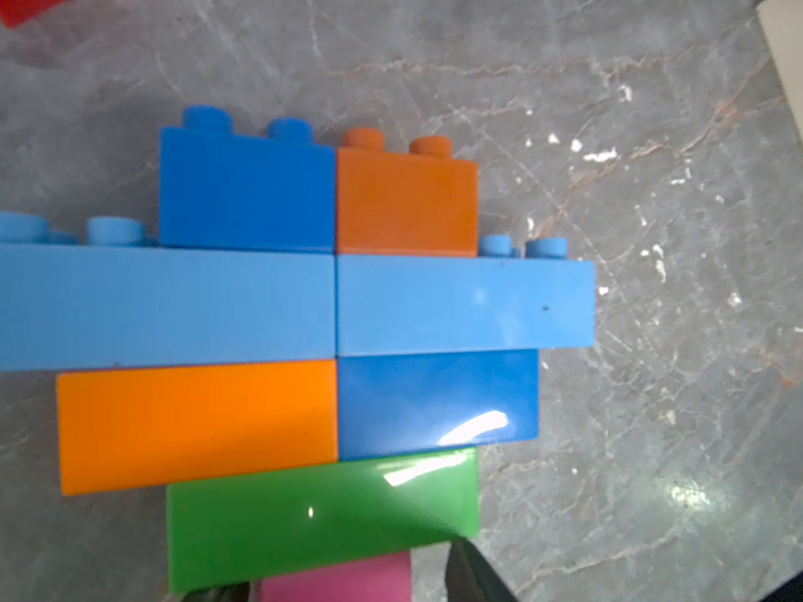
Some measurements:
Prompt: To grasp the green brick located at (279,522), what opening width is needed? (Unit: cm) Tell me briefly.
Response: I'd estimate 1.9 centimetres.

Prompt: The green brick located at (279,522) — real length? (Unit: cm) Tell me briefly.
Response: Best guess, 6.2 centimetres.

